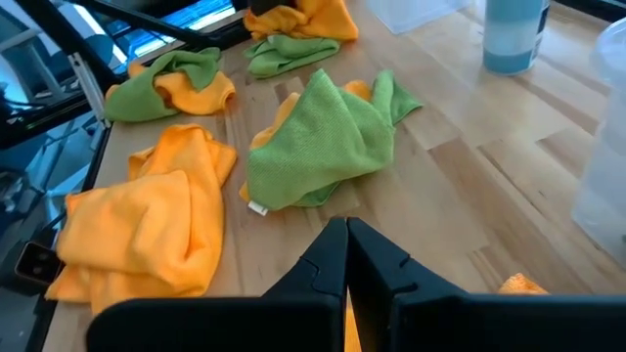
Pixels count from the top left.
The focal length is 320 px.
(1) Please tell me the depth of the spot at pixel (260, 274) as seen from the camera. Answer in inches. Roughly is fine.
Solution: 12 in from the camera.
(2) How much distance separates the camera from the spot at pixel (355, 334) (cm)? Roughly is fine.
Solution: About 24 cm.
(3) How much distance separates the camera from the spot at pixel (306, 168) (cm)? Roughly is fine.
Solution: Looks like 29 cm.
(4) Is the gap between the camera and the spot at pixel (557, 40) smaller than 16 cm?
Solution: Nope.
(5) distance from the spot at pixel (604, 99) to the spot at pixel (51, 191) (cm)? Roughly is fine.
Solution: 272 cm
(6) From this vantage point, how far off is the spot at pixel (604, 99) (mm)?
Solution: I'd say 313 mm.
